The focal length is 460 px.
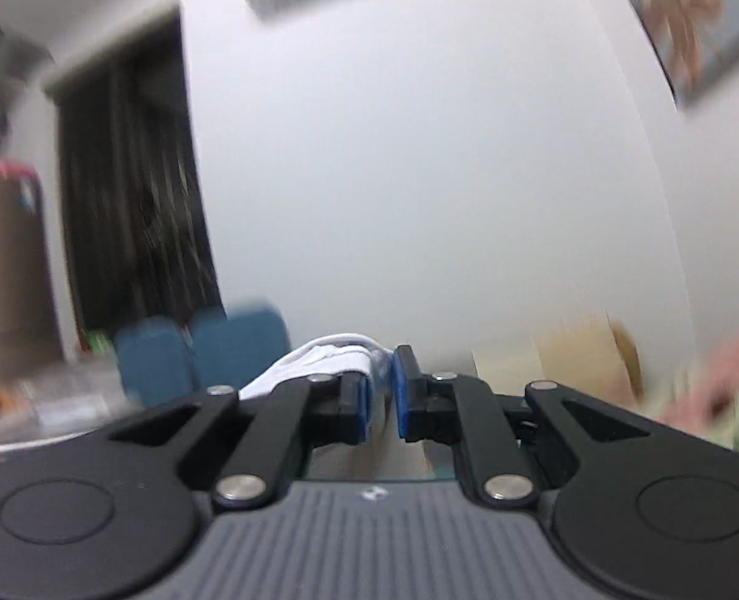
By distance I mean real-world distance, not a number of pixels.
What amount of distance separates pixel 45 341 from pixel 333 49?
179.1cm

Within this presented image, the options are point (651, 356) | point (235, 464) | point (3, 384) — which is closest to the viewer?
point (235, 464)

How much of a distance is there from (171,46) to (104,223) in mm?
878

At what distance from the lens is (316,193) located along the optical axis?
1485mm

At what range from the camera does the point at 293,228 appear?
4.958 ft

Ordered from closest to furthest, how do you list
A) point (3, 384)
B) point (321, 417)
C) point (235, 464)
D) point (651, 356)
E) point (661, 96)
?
point (235, 464), point (321, 417), point (661, 96), point (651, 356), point (3, 384)

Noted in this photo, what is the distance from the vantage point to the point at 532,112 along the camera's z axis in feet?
4.279

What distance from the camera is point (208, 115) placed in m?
1.570

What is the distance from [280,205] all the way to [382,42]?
0.677 metres

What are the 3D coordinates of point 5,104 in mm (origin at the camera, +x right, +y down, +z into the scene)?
(-2058, -1012, 1772)

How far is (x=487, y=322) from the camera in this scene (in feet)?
4.475

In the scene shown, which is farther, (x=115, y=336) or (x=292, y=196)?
(x=115, y=336)

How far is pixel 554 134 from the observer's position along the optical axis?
129.2 cm

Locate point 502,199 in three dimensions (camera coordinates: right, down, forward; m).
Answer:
(0.411, -0.304, 1.343)

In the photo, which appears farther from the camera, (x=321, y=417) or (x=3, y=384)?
(x=3, y=384)

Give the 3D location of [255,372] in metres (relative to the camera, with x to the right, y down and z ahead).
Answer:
(-0.388, 0.252, 1.518)

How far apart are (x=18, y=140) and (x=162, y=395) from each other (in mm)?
1732

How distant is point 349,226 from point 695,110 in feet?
3.612

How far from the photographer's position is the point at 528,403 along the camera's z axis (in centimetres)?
9.0

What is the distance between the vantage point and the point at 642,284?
49.12 inches

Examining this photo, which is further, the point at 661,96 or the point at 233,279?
the point at 233,279

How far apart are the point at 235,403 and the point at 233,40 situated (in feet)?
6.067

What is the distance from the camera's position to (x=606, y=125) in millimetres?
1246
